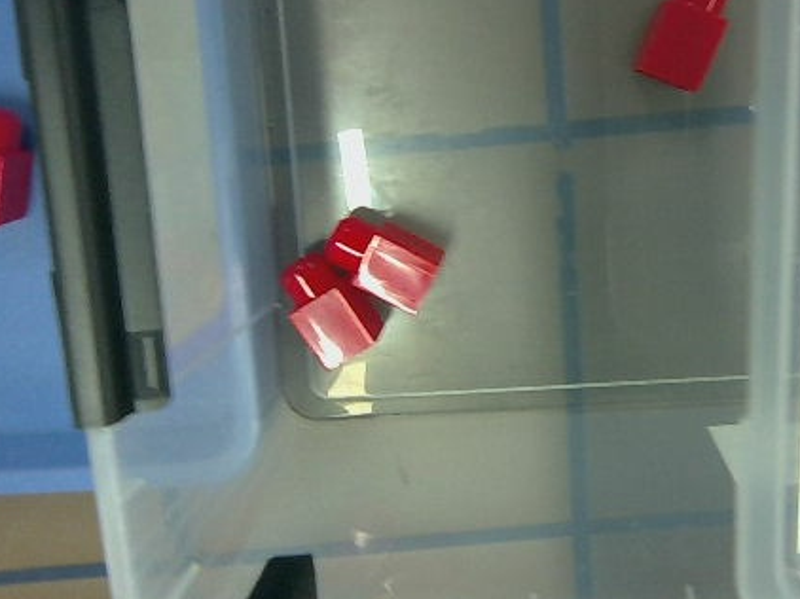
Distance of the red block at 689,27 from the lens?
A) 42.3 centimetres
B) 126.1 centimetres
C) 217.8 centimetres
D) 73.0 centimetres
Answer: A
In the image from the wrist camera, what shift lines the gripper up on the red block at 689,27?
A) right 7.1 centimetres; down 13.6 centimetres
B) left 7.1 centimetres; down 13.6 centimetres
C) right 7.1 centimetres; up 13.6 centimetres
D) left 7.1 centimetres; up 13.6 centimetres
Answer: C
